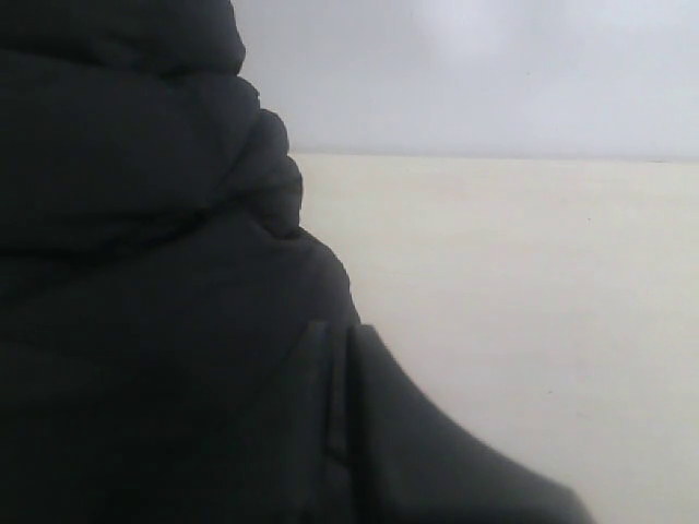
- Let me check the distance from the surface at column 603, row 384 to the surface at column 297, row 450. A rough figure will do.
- 37 cm
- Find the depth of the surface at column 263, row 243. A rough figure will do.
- 17 cm
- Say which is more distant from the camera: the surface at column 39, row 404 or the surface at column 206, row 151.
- the surface at column 206, row 151
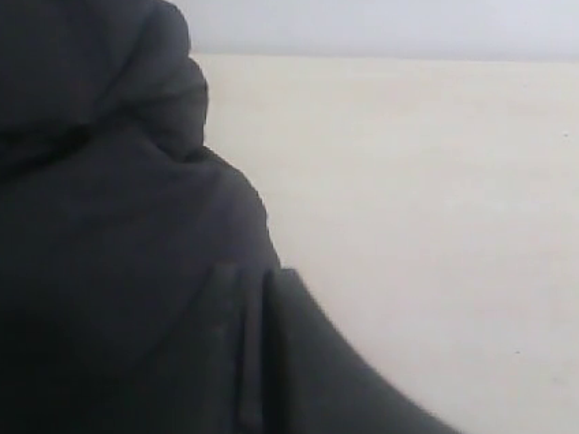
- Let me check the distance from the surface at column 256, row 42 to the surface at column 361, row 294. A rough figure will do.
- 33 cm
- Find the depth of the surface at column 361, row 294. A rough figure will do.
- 41 cm
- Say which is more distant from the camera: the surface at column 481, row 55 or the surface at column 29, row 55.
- the surface at column 481, row 55
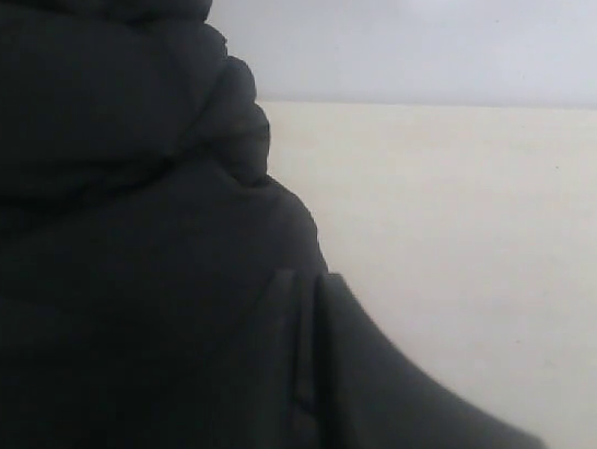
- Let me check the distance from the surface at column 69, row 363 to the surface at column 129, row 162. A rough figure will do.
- 5 cm
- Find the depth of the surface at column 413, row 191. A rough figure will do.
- 52 cm
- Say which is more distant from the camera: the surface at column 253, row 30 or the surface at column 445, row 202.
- the surface at column 253, row 30
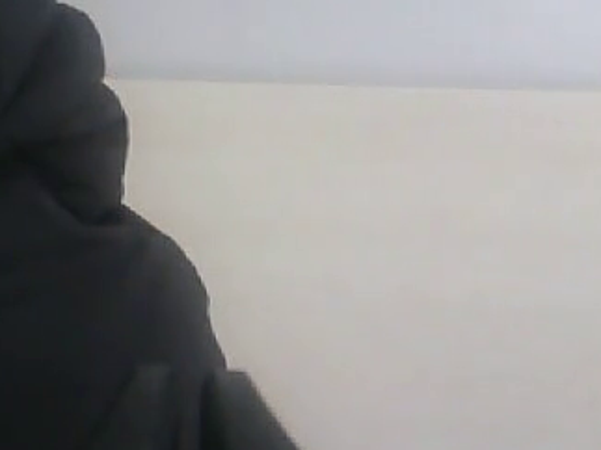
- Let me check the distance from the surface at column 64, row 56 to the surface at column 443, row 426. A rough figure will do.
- 27 cm
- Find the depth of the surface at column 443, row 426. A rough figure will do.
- 40 cm
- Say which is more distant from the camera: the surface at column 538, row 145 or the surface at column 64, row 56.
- the surface at column 538, row 145
